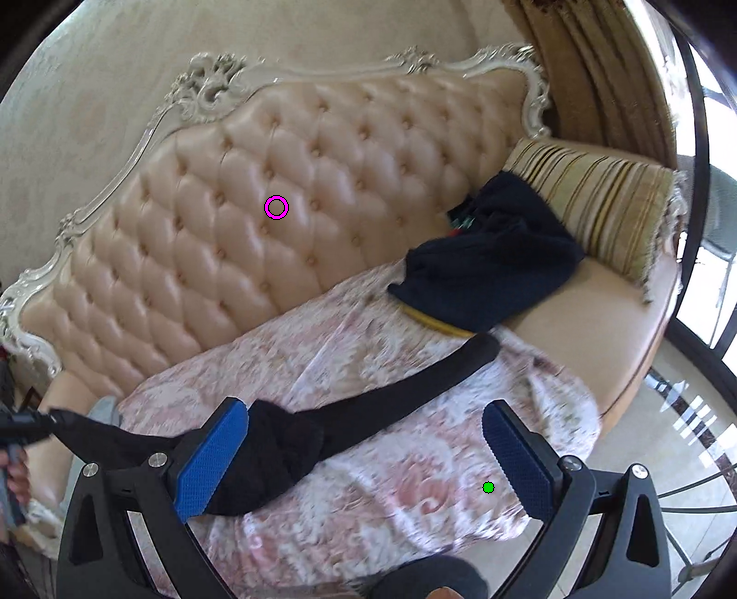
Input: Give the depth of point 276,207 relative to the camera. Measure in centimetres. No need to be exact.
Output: 64
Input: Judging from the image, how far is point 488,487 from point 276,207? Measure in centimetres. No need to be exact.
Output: 70
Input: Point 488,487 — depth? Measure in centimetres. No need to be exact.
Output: 25
